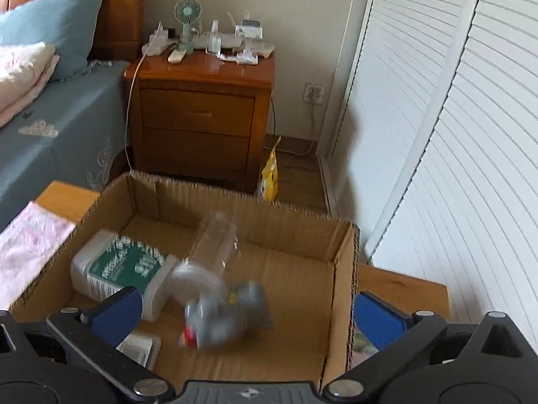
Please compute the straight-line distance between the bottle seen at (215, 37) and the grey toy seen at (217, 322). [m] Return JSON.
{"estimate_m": 1.092}
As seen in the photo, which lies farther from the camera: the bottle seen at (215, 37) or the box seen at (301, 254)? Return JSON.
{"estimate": "bottle"}
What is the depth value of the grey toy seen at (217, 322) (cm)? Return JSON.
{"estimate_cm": 24.0}
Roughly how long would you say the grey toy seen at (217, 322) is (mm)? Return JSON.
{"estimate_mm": 69}
